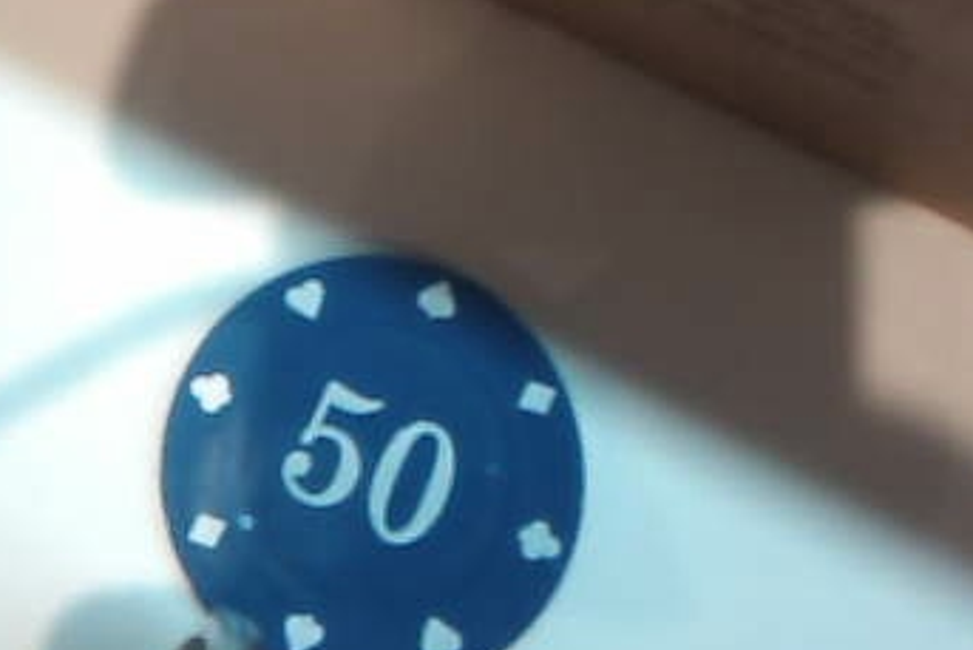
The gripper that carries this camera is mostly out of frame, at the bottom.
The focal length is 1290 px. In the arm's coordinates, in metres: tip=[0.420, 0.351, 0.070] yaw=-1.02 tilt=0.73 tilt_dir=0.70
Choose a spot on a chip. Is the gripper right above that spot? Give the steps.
Chip: pixel (373, 464)
Going straight down, the gripper lands at: (281, 590)
Offset right in the image ≈ 0.008 m
Offset up in the image ≈ 0.011 m
Image right, in the arm's axes = (cos(yaw), sin(yaw)) = (cos(-1.02), sin(-1.02)) = (0.523, -0.852)
Image up, in the arm's axes = (-sin(yaw), cos(yaw)) = (0.852, 0.523)
Move = offset right × image right + offset up × image up = 0.008 × (0.523, -0.852) + 0.011 × (0.852, 0.523) = (0.014, -0.001) m
New position = tip + move = (0.420, 0.351) + (0.014, -0.001) = (0.434, 0.350) m
Length of the move = √(0.014² + (-0.001)²) = 0.014 m
Lined up (within 0.02 m)? 0.014 < 0.02, so yes
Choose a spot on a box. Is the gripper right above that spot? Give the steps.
Box: pixel (965, 4)
Going straight down, the gripper lands at: (281, 590)
Offset right in the image ≈ 0.048 m
Offset up in the image ≈ 0.041 m
Image right, in the arm's axes = (cos(yaw), sin(yaw)) = (cos(-1.02), sin(-1.02)) = (0.523, -0.852)
Image up, in the arm's axes = (-sin(yaw), cos(yaw)) = (0.852, 0.523)
Move = offset right × image right + offset up × image up = 0.048 × (0.523, -0.852) + 0.041 × (0.852, 0.523) = (0.060, -0.019) m
New position = tip + move = (0.420, 0.351) + (0.060, -0.019) = (0.480, 0.332) m
Length of the move = √(0.060² + (-0.019)²) = 0.063 m
Lined up (within 0.02 m)? 0.063 ≥ 0.02, so no
